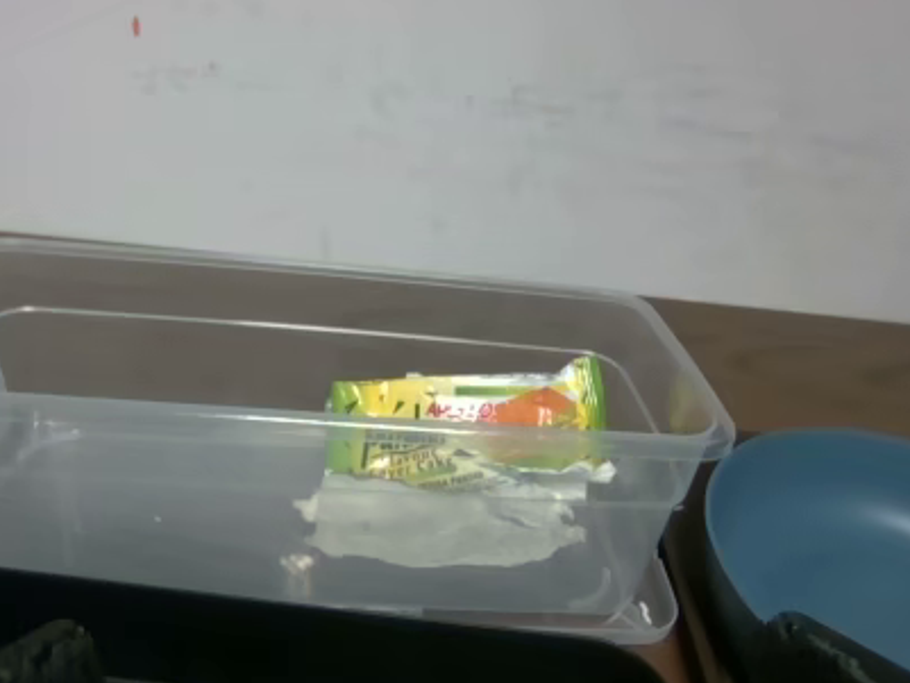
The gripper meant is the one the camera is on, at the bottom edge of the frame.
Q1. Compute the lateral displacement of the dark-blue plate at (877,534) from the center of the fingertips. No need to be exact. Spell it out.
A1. right two hundred twenty-nine millimetres

